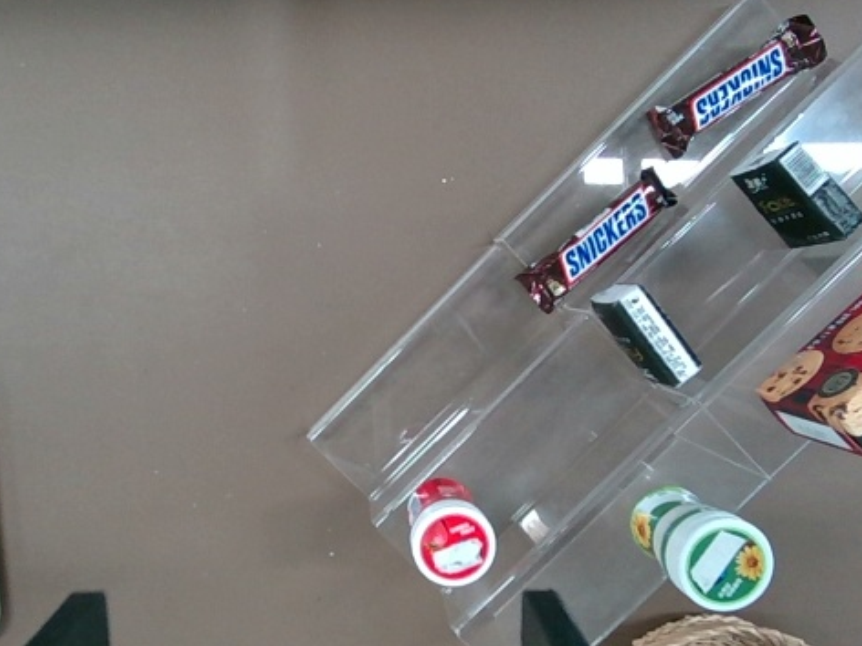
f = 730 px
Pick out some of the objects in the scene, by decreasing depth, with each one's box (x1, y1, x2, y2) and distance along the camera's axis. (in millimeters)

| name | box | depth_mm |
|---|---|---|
| brown chocolate bar | [517, 168, 676, 314] | 536 |
| small black box | [592, 285, 701, 387] | 456 |
| white red-labeled container | [407, 478, 497, 588] | 412 |
| white red-labeled container | [630, 487, 774, 611] | 380 |

